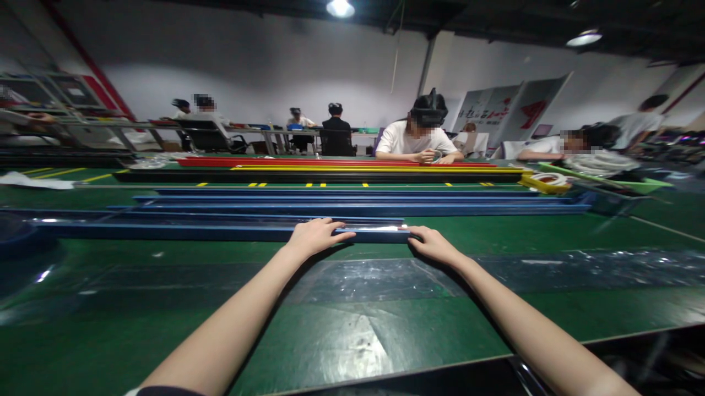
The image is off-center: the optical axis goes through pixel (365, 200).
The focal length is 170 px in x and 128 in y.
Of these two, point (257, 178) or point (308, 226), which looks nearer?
point (308, 226)

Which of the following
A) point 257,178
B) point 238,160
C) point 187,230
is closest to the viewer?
point 187,230

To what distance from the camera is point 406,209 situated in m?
0.486

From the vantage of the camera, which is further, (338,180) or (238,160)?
(238,160)

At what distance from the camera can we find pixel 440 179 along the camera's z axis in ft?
2.657

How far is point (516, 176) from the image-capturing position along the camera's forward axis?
899 millimetres

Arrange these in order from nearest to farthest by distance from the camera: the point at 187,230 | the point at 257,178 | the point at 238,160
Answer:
the point at 187,230 < the point at 257,178 < the point at 238,160

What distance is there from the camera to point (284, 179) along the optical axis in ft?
2.432

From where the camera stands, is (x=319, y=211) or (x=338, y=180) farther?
(x=338, y=180)

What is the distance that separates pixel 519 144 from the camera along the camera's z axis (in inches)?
81.03

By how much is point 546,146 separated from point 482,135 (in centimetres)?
228.7

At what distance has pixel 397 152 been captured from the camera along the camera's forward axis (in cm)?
123.9

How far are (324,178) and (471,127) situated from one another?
11.914ft

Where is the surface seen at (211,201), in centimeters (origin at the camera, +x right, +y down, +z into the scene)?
(-39.8, 0.3, 45.2)

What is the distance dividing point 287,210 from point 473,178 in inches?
32.93

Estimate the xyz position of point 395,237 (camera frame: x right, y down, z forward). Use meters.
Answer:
(0.063, 0.109, 0.379)

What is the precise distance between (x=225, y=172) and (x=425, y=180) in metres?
0.893

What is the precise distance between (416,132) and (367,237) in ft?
3.649

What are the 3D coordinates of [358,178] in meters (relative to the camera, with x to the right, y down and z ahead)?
(-0.034, -0.124, 0.769)

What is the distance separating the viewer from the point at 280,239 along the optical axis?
1.212 ft

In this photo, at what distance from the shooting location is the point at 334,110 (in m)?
2.862

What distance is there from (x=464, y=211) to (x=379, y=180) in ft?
1.238

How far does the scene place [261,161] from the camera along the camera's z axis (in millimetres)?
863
